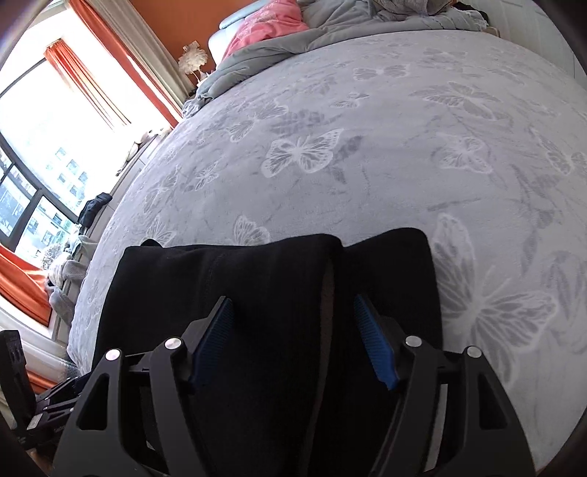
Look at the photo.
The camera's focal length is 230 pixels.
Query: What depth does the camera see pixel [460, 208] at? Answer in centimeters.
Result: 14.4
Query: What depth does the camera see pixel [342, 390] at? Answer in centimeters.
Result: 9.7
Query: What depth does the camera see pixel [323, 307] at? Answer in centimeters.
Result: 11.0
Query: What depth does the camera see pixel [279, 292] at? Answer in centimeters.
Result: 11.7
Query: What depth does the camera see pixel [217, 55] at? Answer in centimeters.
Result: 130.0
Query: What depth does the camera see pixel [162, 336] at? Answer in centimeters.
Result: 14.7
